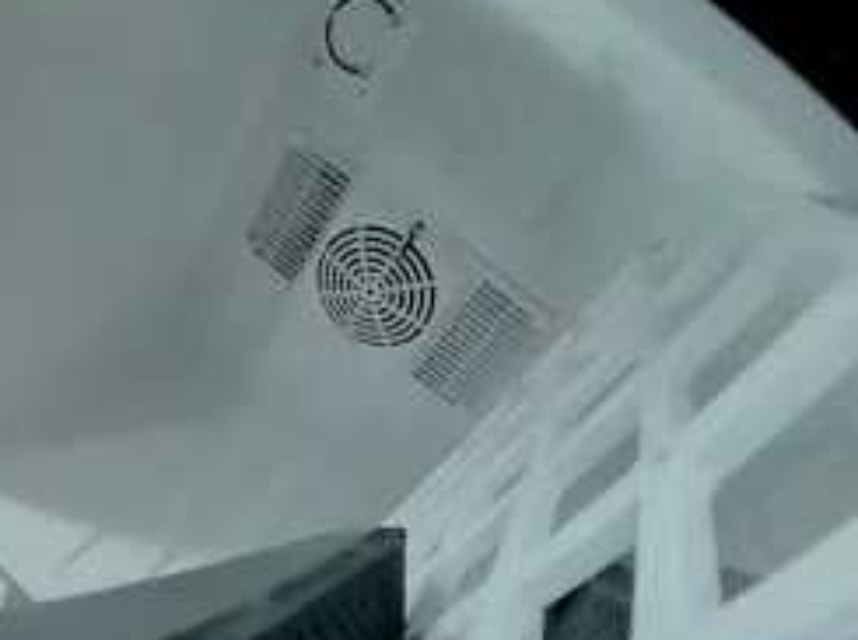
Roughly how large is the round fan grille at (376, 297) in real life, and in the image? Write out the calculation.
Physical size ≈ 7.7 cm
Opposite edges: (376, 225), (376, 344)
Apparent size = 344 − 225 = 119 px
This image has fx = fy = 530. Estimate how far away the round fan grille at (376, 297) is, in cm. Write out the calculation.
Depth = focal length × physical size / apparent size = 530 × 7.7 / 119 = 34.3 cm
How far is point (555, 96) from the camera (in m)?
0.26
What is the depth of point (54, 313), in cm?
25.3
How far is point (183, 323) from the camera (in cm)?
37.4
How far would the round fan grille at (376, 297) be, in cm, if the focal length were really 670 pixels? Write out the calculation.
Depth = focal length × physical size / apparent size = 670 × 7.7 / 119 = 43.4 cm
